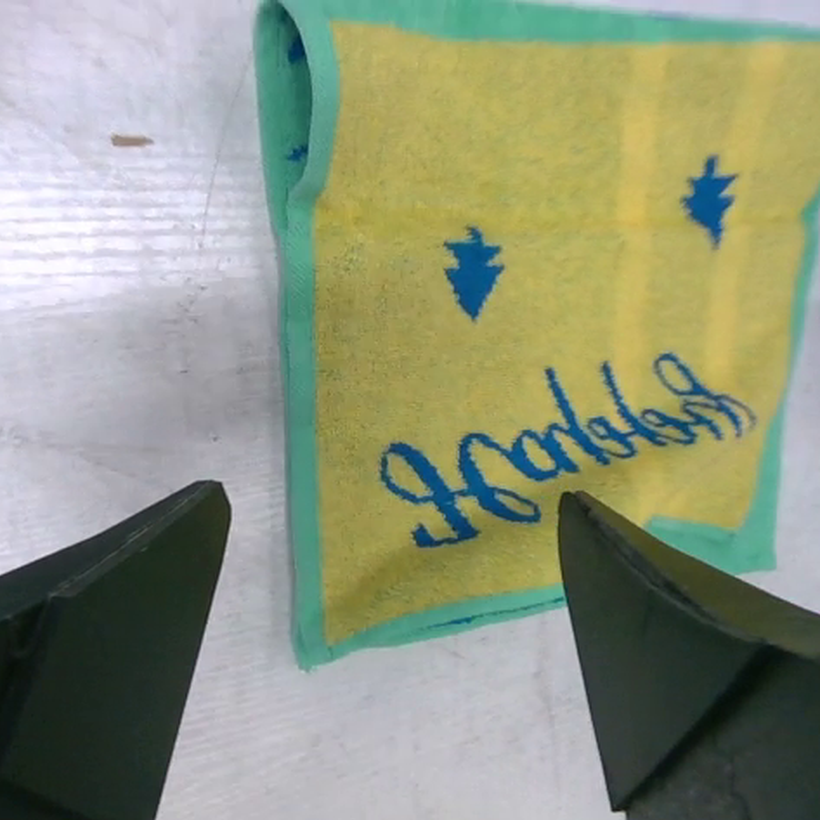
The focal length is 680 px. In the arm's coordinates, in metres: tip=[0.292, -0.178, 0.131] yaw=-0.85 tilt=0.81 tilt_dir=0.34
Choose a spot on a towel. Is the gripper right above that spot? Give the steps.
Towel: pixel (545, 208)
Spot straight below the gripper: (293, 426)
Gap right in the image ≈ 0.102 m
Gap up in the image ≈ 0.084 m
Image right, in the arm's axes = (cos(yaw), sin(yaw)) = (cos(-0.85), sin(-0.85)) = (0.660, -0.751)
Image up, in the arm's axes = (-sin(yaw), cos(yaw)) = (0.751, 0.660)
Move = gap right × image right + gap up × image up = 0.102 × (0.660, -0.751) + 0.084 × (0.751, 0.660) = (0.130, -0.021) m
Goal = tip + move = (0.292, -0.178) + (0.130, -0.021) = (0.422, -0.199) m
Length of the move = √(0.130² + (-0.021)²) = 0.132 m
Lined up (within 0.02 m)? 0.132 ≥ 0.02, so no
